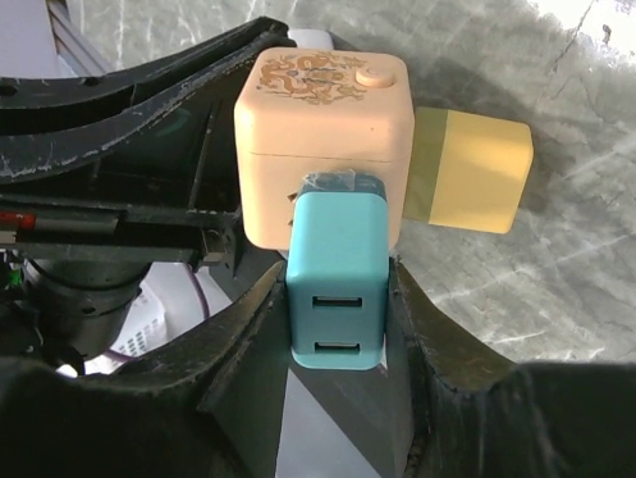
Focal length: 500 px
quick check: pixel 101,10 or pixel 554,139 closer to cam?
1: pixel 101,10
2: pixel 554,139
2
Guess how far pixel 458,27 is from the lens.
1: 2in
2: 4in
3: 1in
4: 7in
4
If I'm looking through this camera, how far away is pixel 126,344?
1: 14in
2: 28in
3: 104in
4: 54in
2
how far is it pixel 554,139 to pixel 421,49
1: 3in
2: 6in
1
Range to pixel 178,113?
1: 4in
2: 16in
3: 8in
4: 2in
3
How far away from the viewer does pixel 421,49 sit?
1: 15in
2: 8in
2
